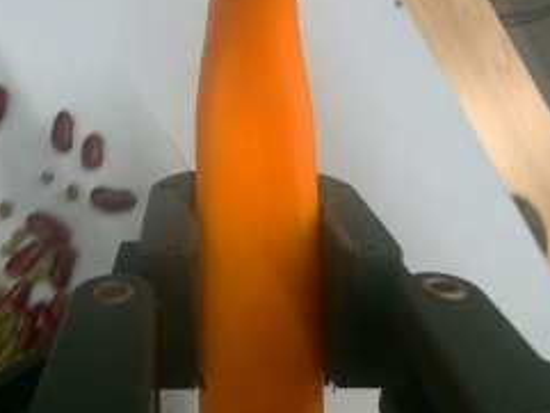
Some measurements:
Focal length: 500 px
(1) Nearer to camera: the point @ (259,85), or the spot at pixel (430,26)? Use a full sentence.
Solution: Of the point @ (259,85) and the spot at pixel (430,26), the shallower in depth is the point @ (259,85).
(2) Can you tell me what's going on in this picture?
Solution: A dark gripper is holding a smooth orange object above a white surface, with dark red beans and small green ones scattered to the left.
(3) Which is nearest the camera out of the spot at pixel (49,311) and the spot at pixel (439,320)? Use a full sentence.
Solution: Checking the spot at pixel (49,311) against the spot at pixel (439,320), the one with less depth is the spot at pixel (439,320).
(4) depth of the spot at pixel (478,190)
Report lengths in mm. Use a full sentence.
Solution: The distance between the lens and the spot at pixel (478,190) is 280 mm.
(5) Is distance camera to the spot at pixel (17,5) smaller than 260 mm?
Solution: yes
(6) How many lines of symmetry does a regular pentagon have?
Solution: A regular pentagon has five lines of symmetry.
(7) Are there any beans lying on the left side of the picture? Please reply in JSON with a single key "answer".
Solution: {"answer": "yes"}
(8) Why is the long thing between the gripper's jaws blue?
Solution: It's orange, not blue.
